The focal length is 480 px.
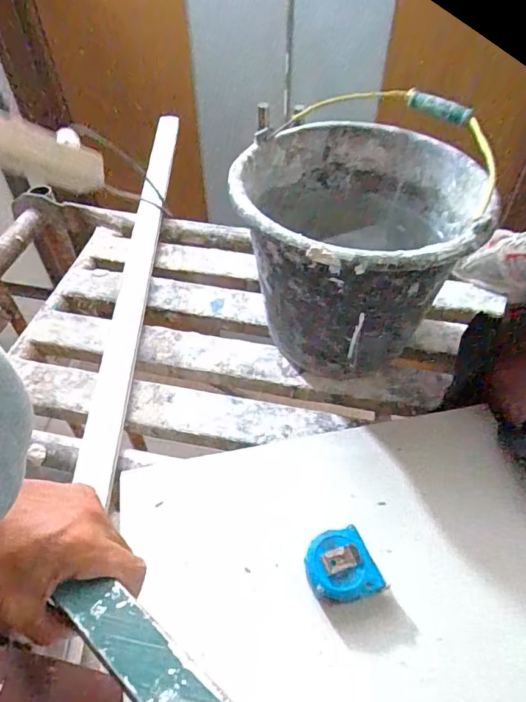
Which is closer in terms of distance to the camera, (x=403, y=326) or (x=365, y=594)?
(x=365, y=594)

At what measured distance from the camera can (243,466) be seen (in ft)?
1.699

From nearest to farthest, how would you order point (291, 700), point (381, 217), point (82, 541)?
point (82, 541) < point (291, 700) < point (381, 217)

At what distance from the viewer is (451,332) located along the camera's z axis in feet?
2.244

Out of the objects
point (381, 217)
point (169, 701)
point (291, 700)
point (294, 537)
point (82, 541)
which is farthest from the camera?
point (381, 217)

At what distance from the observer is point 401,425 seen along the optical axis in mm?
532

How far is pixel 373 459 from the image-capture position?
1.694 ft

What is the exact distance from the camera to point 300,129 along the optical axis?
0.584 m

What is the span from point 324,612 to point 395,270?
0.312 metres

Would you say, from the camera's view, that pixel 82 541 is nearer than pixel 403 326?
Yes

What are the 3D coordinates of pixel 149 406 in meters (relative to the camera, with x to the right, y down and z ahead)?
(-0.141, 0.069, 0.602)

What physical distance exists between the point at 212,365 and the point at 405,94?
15.73 inches

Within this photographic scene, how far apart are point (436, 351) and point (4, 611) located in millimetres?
555

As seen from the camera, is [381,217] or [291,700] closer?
[291,700]

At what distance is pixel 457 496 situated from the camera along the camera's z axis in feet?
1.601

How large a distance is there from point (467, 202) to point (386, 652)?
452 millimetres

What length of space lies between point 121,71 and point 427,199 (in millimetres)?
557

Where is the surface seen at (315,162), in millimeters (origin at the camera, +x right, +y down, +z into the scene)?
(67, -241, 617)

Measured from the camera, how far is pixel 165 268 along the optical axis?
796 mm

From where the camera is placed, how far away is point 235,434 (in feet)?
1.891

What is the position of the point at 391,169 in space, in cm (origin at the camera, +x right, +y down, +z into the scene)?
(16.3, -23.0, 61.5)

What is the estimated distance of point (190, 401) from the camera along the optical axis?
606 mm

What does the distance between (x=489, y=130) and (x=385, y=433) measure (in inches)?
16.48
